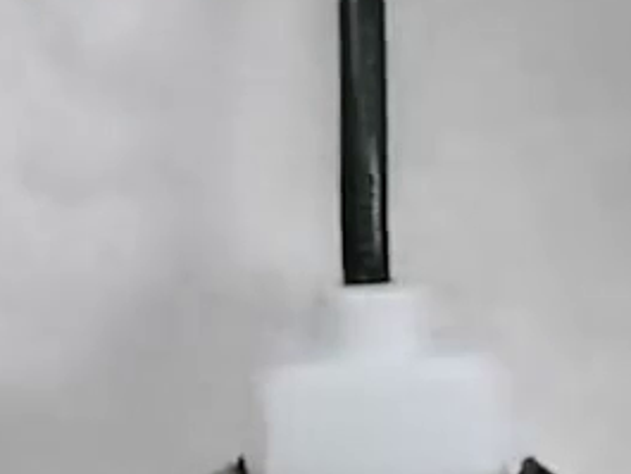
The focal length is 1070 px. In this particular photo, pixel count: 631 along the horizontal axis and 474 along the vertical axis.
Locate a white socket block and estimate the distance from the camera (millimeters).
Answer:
[379,453], 116 millimeters

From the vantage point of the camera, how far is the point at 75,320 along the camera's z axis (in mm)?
166

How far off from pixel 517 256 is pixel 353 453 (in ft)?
0.182

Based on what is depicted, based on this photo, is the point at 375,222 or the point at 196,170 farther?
the point at 196,170

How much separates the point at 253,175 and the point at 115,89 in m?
0.023

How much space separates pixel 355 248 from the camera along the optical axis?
0.127m

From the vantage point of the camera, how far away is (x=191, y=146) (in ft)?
0.518

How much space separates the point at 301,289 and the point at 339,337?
4.4cm

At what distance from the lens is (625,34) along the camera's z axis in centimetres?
15.1

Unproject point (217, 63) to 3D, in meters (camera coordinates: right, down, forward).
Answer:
(-0.014, -0.025, 0.154)

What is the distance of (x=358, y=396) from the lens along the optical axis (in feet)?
0.380

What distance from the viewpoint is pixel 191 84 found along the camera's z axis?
155mm

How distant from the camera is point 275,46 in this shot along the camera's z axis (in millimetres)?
153

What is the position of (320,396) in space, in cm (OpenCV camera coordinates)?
(0.1, 1.7, 11.6)

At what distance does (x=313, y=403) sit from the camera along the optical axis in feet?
0.380

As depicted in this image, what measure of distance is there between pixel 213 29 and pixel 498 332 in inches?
2.43
